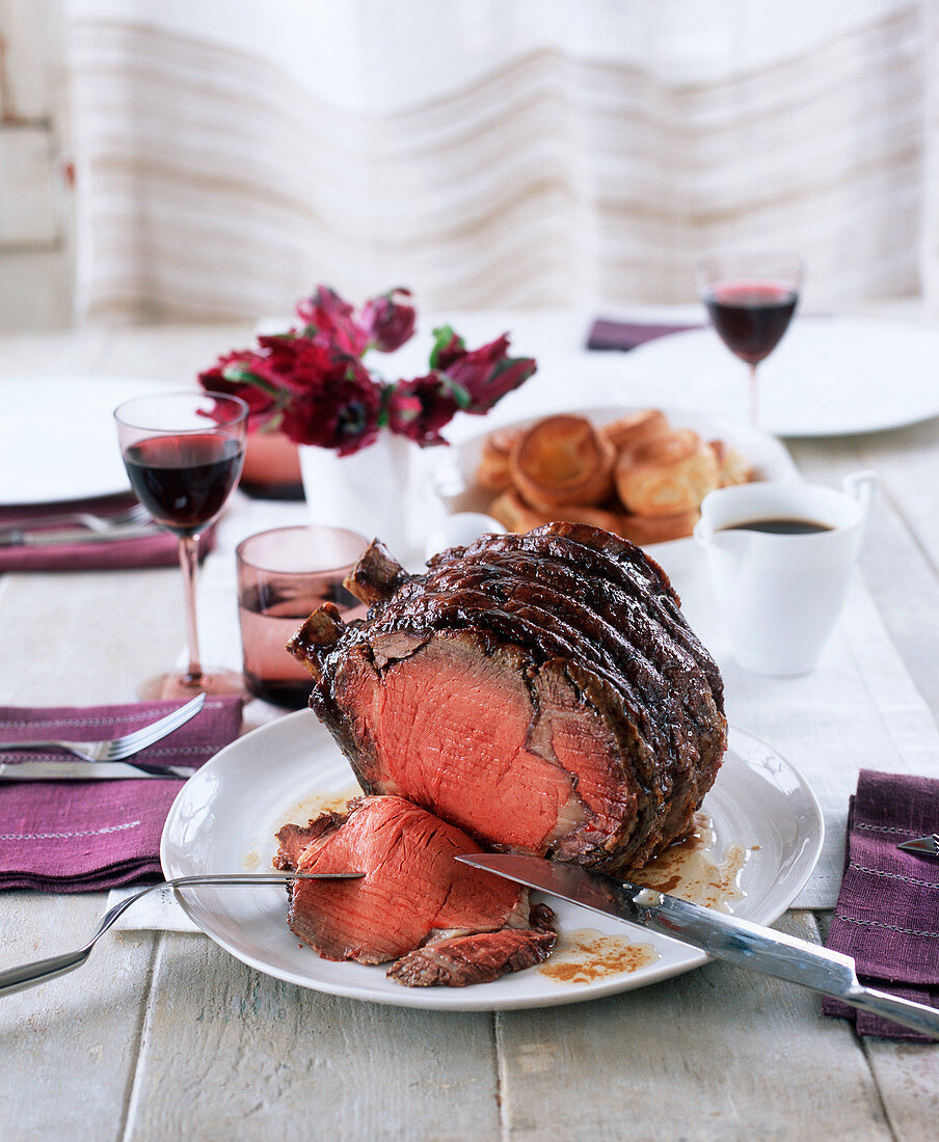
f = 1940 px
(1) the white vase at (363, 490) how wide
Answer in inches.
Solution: 3.1 inches
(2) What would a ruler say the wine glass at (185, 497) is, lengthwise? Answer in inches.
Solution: 6.4 inches
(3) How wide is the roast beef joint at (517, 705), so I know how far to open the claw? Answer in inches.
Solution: 7.5 inches
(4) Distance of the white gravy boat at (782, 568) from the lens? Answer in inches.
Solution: 41.0 inches
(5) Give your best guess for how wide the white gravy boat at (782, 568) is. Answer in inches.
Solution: 4.2 inches
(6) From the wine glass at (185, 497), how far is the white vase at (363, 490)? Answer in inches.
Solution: 7.4 inches
